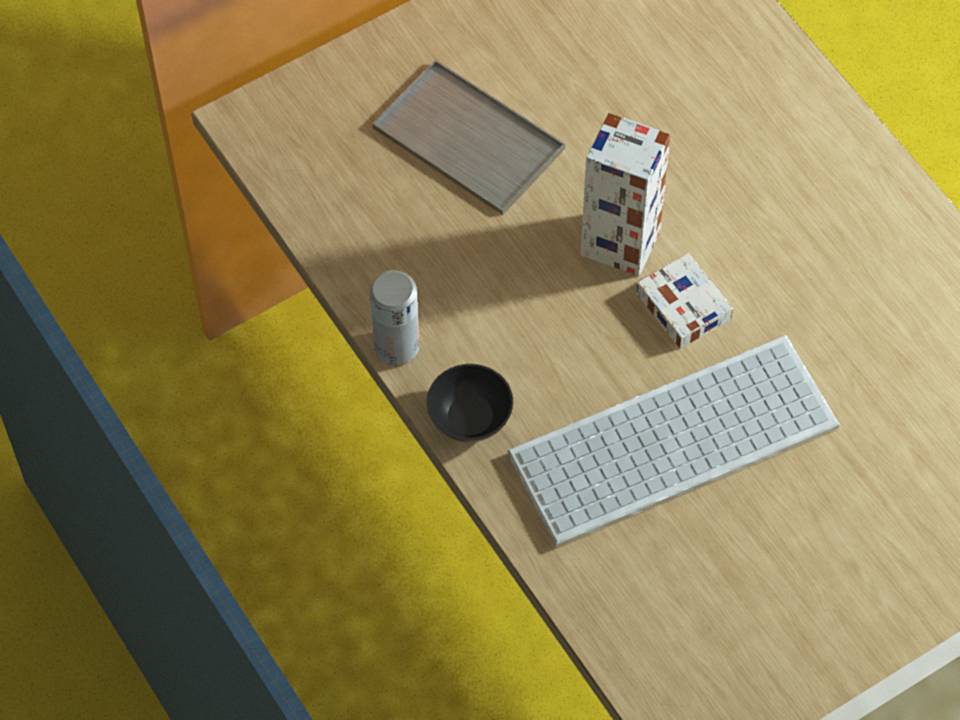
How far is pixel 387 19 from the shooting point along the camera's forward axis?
3.21 m

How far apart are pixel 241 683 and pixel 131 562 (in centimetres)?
39.1

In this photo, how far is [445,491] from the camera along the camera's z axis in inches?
142.75

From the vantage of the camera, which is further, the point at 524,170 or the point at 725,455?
the point at 524,170

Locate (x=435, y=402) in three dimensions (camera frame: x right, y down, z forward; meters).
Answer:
(-0.051, 0.049, 2.919)

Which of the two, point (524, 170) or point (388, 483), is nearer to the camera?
point (524, 170)

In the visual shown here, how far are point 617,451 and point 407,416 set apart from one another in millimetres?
247

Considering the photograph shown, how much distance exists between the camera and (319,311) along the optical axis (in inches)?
148.51

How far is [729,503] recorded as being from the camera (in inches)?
113.21

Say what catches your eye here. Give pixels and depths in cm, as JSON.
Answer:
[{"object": "bowl", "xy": [470, 402], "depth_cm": 293.6}, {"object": "can", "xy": [394, 317], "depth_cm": 286.3}]

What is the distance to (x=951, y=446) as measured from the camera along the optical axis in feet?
9.54

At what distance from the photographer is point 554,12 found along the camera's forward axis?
3.21 m

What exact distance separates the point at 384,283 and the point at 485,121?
0.35 m

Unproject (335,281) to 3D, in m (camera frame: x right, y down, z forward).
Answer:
(-0.171, -0.093, 3.021)

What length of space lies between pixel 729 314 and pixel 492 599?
739 mm

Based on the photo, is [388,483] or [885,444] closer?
[885,444]

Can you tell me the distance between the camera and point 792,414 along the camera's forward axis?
9.552ft

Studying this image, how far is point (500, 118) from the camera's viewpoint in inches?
123.25
